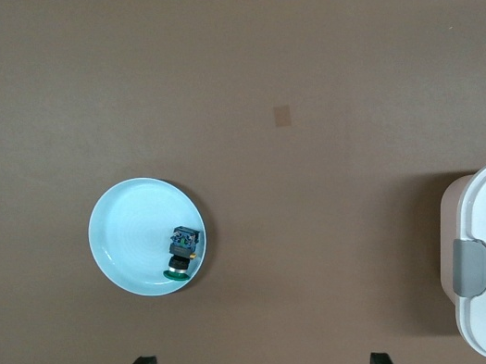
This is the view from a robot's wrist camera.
Width-wise, the plate at (134, 217) comes in at 0.184 m.
Judging by eye, the plate at (134, 217) is 0.564 m from the camera.
